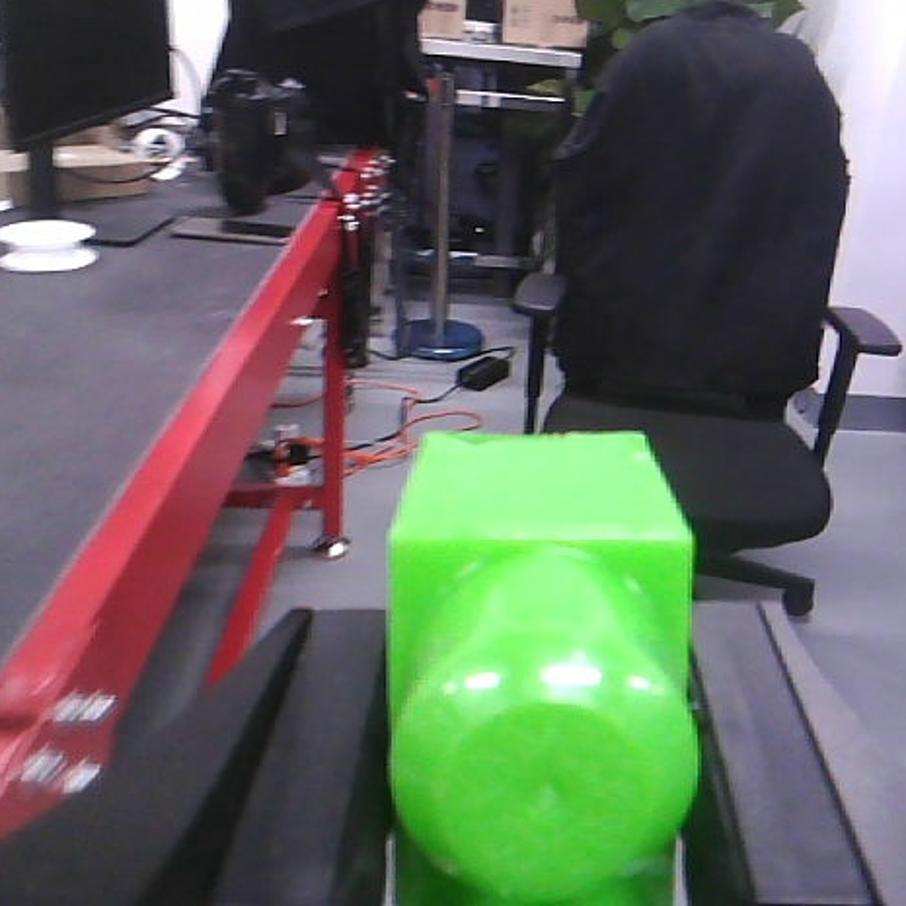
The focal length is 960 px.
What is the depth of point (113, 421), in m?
0.837
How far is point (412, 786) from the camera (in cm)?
8.4
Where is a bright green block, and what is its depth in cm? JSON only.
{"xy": [540, 653], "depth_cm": 8.2}
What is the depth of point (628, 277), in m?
1.855
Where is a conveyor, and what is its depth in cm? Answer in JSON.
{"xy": [53, 402], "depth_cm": 86.0}
